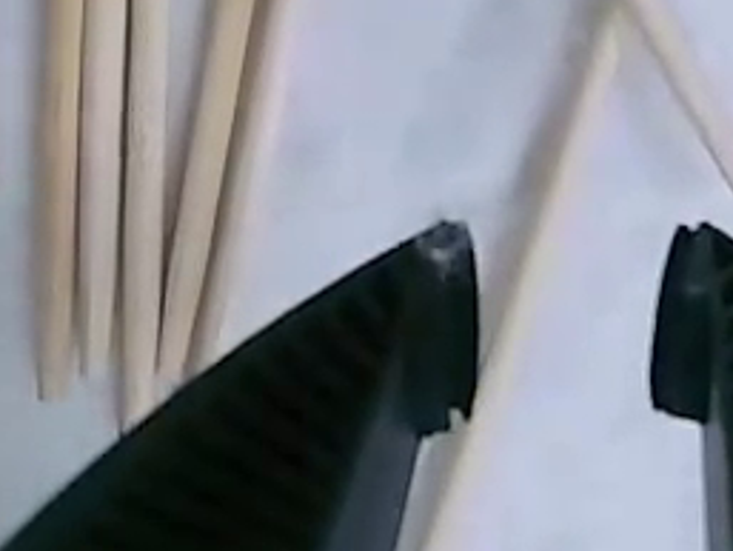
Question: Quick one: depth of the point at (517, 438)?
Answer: Depth: 211 millimetres.

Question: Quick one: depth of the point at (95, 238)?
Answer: Depth: 198 millimetres.

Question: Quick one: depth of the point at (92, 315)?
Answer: Depth: 202 millimetres.

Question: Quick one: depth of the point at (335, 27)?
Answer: Depth: 191 millimetres.

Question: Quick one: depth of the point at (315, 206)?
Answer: Depth: 200 millimetres.

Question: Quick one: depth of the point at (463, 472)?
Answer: Depth: 211 millimetres.

